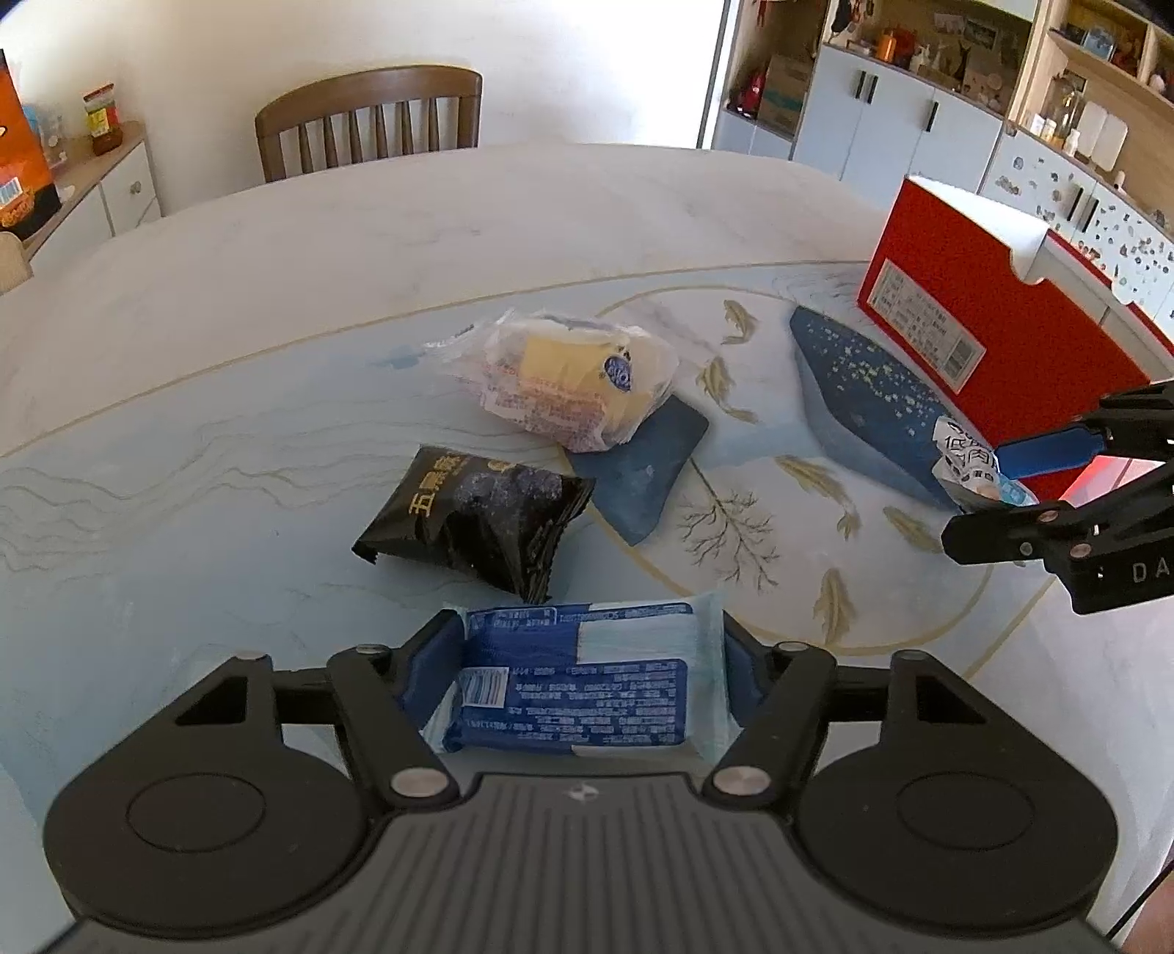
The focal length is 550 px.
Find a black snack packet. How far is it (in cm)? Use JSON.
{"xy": [491, 521], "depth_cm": 16.7}
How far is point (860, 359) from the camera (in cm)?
30.9
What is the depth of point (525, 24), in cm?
84.6
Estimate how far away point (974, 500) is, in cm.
17.8
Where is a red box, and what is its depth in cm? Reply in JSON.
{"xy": [1021, 332], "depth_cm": 23.4}
